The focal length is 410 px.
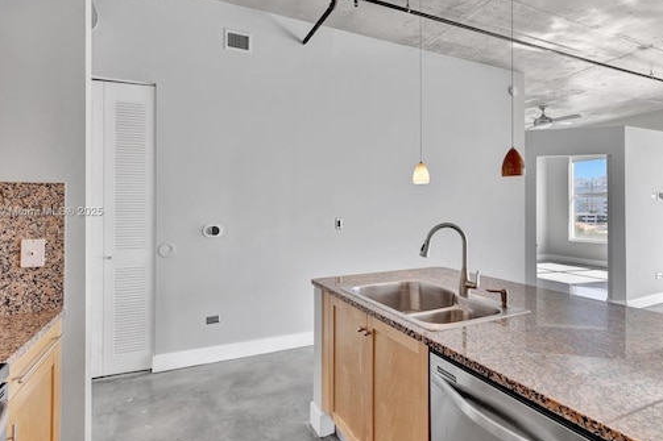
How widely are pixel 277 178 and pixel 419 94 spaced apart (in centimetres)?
210

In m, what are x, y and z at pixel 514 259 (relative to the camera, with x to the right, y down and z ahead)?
(2.58, 0.55, 5.57)

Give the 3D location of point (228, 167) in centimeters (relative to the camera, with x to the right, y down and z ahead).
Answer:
(-95, -50, 386)

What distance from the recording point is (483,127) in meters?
5.32

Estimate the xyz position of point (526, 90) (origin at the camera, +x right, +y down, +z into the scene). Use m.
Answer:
(3.21, -2.14, 6.42)

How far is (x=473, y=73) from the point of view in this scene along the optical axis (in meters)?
5.26

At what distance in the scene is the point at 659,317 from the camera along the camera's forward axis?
1641 mm

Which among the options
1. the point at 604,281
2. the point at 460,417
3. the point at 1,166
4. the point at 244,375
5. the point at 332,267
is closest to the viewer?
the point at 460,417

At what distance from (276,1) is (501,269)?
4.30 meters

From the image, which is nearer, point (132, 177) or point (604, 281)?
point (132, 177)

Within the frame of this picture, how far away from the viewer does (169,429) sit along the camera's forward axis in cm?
268

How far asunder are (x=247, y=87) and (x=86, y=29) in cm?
200

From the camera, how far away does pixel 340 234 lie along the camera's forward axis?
174 inches

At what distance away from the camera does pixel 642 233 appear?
593 centimetres

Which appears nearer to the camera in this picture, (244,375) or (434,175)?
(244,375)

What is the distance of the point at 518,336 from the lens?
1.45m

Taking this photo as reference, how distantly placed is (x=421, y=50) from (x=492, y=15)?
1042 millimetres

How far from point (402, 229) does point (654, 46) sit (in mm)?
3740

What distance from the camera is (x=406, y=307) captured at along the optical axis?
2516mm

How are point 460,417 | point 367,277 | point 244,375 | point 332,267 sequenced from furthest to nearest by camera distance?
1. point 332,267
2. point 244,375
3. point 367,277
4. point 460,417

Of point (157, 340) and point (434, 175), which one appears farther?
point (434, 175)

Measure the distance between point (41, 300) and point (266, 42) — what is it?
3034 mm

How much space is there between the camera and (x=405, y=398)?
1652 mm
